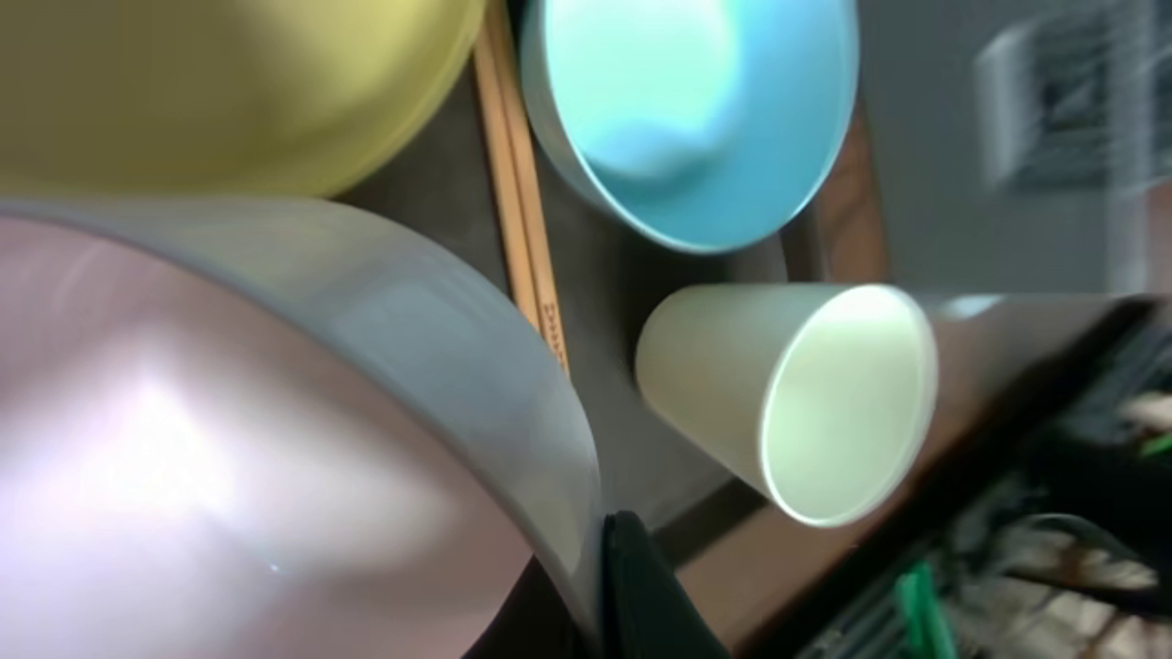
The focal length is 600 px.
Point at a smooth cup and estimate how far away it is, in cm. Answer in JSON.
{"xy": [799, 383], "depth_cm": 22.0}
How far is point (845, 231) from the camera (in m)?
0.293
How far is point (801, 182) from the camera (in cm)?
20.5
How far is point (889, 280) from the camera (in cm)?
31.0
